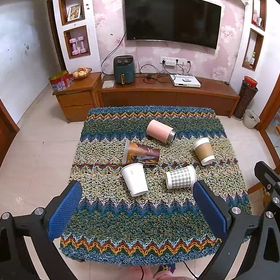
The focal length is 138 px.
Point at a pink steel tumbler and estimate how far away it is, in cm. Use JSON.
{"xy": [161, 131], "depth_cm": 49.6}
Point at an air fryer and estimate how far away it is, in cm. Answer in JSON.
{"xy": [124, 70], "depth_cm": 126.2}
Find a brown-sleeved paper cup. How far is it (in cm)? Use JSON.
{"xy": [203, 151], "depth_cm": 43.5}
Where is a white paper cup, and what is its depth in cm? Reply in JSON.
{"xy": [135, 179], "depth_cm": 38.0}
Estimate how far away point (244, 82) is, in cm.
121.0
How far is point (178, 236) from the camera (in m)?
0.318
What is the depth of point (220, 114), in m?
1.581
